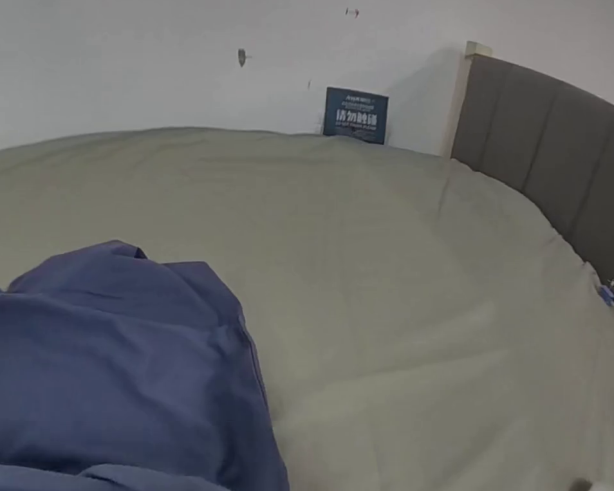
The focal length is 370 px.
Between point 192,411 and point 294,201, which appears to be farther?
point 294,201

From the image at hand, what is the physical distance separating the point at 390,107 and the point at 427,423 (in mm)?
916

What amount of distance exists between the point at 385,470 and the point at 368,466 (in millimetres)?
13

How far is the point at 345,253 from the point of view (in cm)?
42.4

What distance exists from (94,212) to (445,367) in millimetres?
444

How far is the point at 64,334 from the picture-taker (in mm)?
226

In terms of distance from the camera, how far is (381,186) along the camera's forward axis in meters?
0.635

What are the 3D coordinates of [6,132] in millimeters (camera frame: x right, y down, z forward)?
(-774, -376, 755)

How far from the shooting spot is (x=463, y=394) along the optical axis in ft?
0.934

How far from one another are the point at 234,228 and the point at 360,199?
21.8cm

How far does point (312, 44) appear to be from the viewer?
2.878ft

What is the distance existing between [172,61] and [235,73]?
0.154 m

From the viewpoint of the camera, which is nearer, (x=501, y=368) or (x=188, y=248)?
(x=501, y=368)

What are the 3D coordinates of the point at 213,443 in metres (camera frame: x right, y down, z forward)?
(-0.052, 0.119, 0.193)

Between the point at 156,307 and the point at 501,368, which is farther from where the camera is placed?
the point at 501,368

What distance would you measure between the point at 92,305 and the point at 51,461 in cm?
12.9

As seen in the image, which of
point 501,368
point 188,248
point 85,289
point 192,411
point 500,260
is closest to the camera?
point 192,411

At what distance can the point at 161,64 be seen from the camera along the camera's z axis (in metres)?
0.812

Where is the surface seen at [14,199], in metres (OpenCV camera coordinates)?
(-0.437, -0.100, 0.443)

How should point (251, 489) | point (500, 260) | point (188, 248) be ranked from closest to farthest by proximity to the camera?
point (251, 489) → point (188, 248) → point (500, 260)

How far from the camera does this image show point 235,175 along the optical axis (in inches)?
22.91

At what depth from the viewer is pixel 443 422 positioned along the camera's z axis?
259 mm

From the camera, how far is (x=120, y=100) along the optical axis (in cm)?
82.5
